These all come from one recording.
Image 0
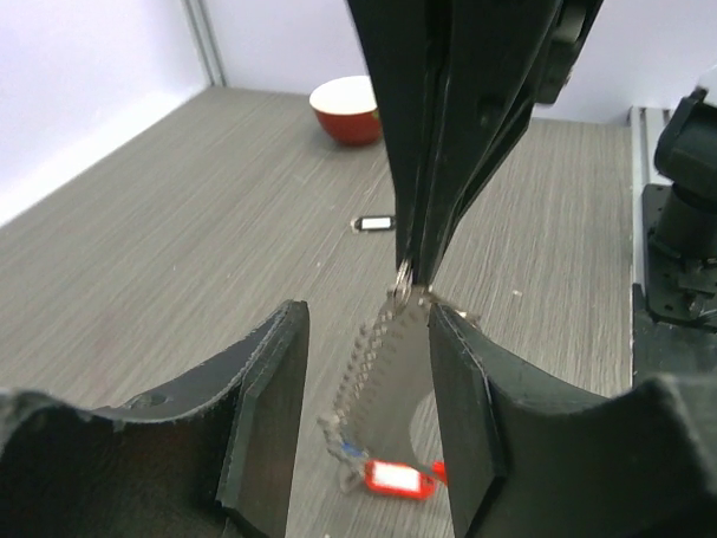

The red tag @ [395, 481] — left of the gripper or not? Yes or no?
No.
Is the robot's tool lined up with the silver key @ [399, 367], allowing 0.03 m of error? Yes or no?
No.
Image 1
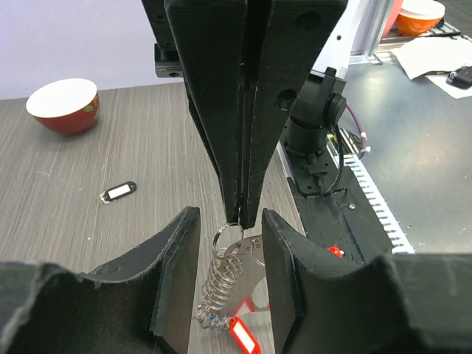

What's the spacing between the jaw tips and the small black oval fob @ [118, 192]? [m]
0.334 m.
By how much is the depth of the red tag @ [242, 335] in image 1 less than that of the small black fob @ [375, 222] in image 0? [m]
0.219 m.
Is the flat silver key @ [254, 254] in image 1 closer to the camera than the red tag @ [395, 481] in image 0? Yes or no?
Yes.
